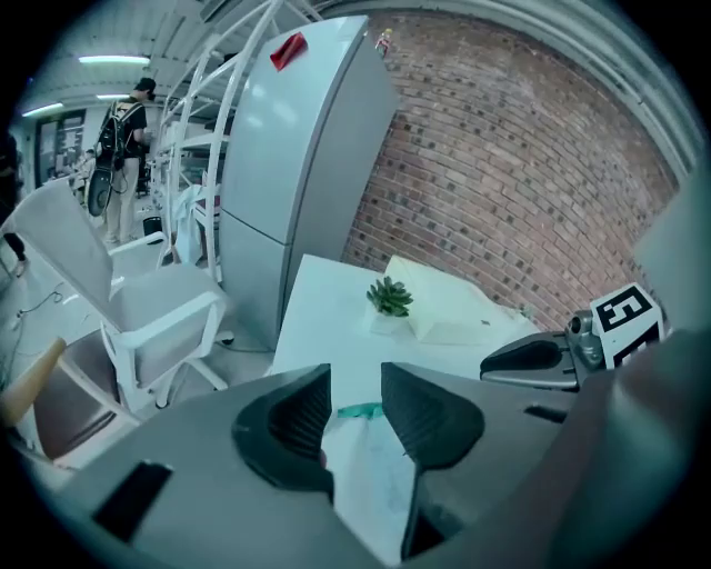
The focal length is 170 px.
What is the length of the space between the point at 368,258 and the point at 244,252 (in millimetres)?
730

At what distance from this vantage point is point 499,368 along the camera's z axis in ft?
0.462

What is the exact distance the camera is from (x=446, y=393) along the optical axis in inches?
2.08

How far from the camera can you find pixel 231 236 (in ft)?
2.271

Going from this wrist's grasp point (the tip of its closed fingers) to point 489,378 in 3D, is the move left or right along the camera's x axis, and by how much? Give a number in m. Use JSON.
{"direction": "right", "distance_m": 0.134}

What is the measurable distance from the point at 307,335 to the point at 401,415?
174mm

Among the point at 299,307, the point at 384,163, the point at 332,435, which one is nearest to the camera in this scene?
the point at 332,435

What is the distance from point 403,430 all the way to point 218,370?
105.4 centimetres

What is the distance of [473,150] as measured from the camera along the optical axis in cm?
64.4

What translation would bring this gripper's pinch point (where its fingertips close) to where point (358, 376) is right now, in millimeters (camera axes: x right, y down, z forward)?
(-7, 65, 87)

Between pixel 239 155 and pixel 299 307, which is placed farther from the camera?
pixel 239 155

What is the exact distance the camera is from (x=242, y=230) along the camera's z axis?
0.638 m

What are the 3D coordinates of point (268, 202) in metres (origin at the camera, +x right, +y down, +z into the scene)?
(-0.321, -0.286, 0.530)

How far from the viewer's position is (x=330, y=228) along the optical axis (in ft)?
2.643

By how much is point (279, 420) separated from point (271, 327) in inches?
34.44

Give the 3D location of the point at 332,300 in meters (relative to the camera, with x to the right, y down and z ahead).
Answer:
(-0.046, 0.034, 0.306)

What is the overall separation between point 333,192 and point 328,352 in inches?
26.27

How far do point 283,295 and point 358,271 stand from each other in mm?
435

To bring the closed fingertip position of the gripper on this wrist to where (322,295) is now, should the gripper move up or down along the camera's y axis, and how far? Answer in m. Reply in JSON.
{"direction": "up", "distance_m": 0.030}

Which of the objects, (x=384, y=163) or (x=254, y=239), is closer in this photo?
(x=254, y=239)

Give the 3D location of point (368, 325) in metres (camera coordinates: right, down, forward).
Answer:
(0.017, 0.068, 0.264)

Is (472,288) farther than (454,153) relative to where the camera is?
No

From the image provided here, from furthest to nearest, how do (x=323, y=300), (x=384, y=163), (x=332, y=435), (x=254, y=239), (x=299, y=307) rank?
1. (x=384, y=163)
2. (x=254, y=239)
3. (x=323, y=300)
4. (x=299, y=307)
5. (x=332, y=435)

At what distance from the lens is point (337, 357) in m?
0.211

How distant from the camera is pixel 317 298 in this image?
29.6 centimetres

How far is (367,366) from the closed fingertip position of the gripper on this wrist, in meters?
0.120

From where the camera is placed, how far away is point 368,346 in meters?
0.245
